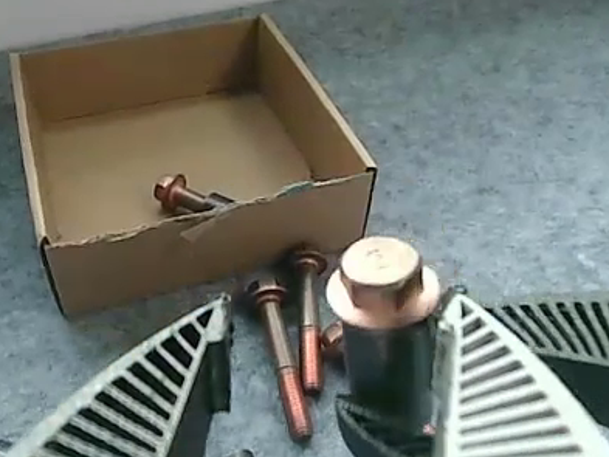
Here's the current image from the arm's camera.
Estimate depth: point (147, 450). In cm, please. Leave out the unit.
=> 9.4
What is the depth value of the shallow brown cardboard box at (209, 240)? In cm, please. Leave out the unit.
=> 31.3
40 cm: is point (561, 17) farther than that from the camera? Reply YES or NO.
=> YES
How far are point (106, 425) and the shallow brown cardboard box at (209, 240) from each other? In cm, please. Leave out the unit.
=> 21.8
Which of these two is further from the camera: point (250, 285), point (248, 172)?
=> point (248, 172)
